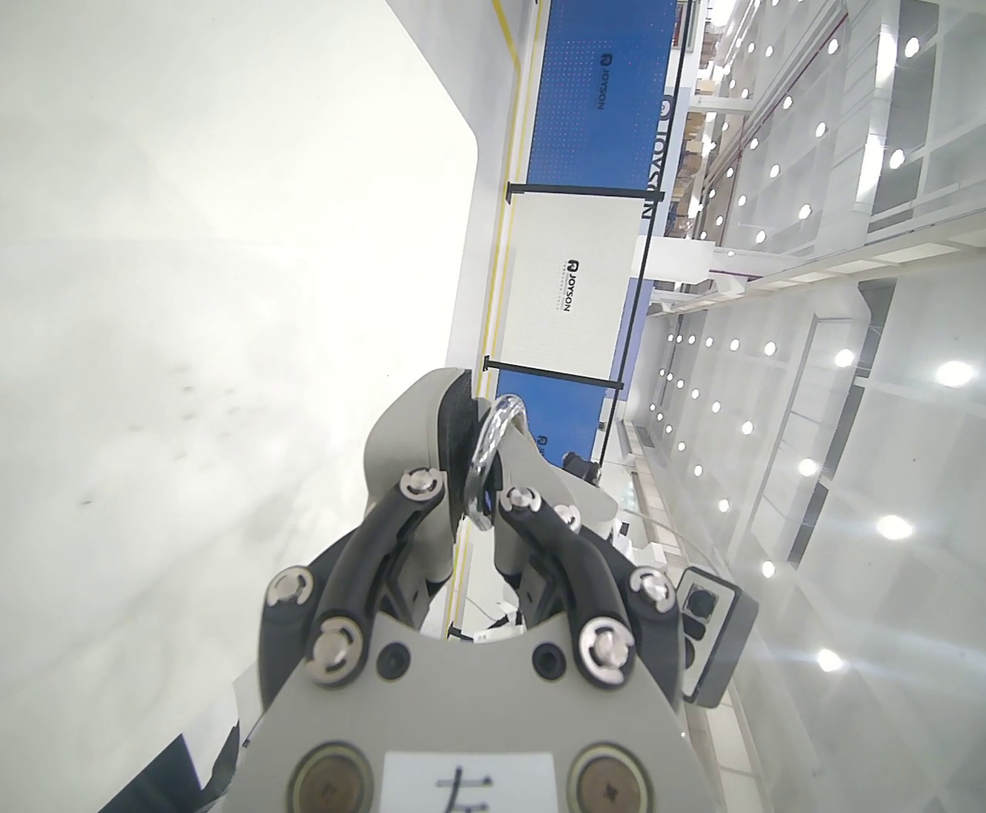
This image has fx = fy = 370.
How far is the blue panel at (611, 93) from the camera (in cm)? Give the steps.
Real size ≈ 87.3 cm
Edges: (539, 84), (660, 100)
Size in the image = √((660 - 539)² + (100 - 84)²) = 122 px
Distance = focal length · real size / size in the image = 370 · 87.3 / 122 = 264.8 cm
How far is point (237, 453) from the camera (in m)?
0.265
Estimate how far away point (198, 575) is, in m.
0.257
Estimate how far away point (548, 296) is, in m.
3.009
